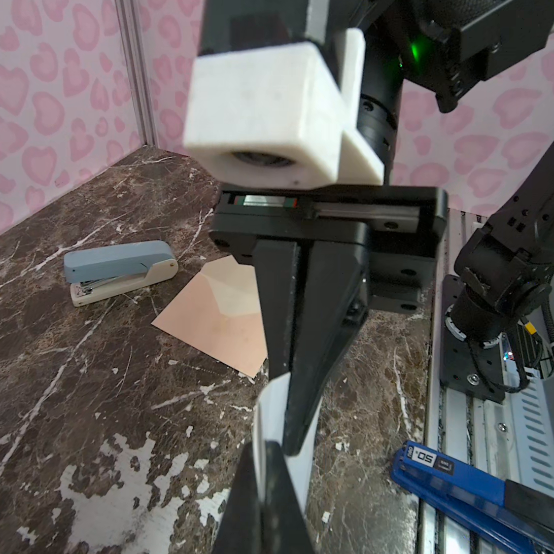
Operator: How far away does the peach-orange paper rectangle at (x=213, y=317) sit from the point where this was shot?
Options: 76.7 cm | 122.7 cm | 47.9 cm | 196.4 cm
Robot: 47.9 cm
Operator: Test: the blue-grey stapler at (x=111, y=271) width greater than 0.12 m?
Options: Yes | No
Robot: No
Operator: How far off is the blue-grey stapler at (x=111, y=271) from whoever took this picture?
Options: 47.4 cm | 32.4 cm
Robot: 47.4 cm
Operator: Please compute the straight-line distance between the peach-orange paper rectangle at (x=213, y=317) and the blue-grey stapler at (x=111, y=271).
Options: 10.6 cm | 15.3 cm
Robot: 15.3 cm
